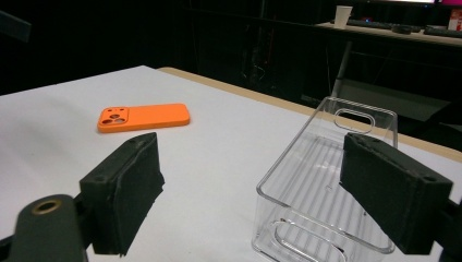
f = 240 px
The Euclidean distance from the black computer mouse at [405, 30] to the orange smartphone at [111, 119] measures 1314 millimetres.
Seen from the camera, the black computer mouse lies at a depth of 1096 millimetres.
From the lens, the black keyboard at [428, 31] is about 1133 millimetres away.
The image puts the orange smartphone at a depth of 399 millimetres.
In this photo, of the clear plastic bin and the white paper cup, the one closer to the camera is the clear plastic bin.
